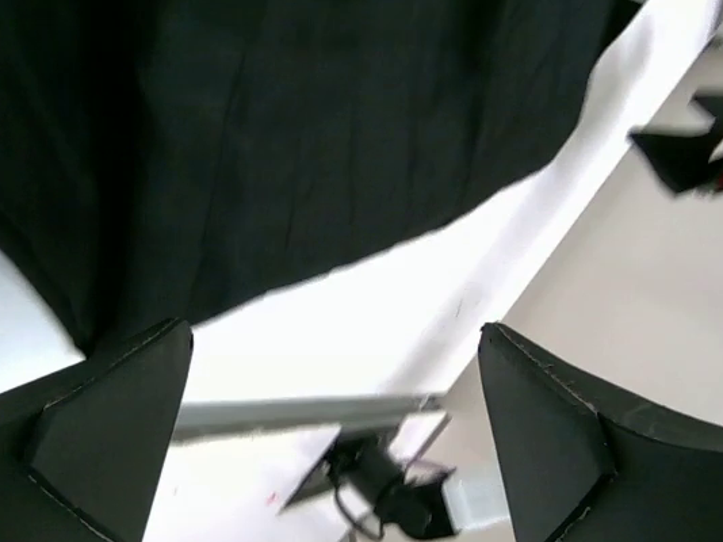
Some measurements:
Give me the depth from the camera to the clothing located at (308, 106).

23 cm

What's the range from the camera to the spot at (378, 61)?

25 cm

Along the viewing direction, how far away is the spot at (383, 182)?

30 cm

